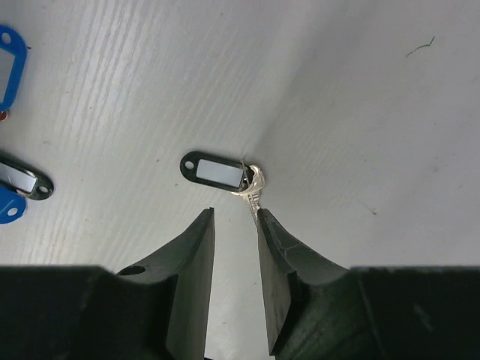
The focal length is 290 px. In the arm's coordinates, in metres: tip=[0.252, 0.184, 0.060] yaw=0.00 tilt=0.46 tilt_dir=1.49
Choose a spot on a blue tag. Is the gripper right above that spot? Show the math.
Blue tag: at (12, 44)
Spot straight below the gripper: (233, 173)
Gap right in the image ~ -0.120 m
Gap up in the image ~ 0.078 m
Image right, in the arm's axes = (cos(yaw), sin(yaw)) = (cos(0.00), sin(0.00)) = (1.000, 0.000)
Image up, in the arm's axes = (-sin(yaw), cos(yaw)) = (0.000, 1.000)
Move = gap right * image right + gap up * image up = -0.120 * (1.000, 0.000) + 0.078 * (0.000, 1.000) = (-0.120, 0.078) m
New position = tip + move = (0.252, 0.184) + (-0.120, 0.078) = (0.132, 0.262) m
Distance to move = sqrt((-0.120)**2 + 0.078**2) = 0.143 m
Lined up (within 0.02 m)? 0.143 >= 0.02, so no
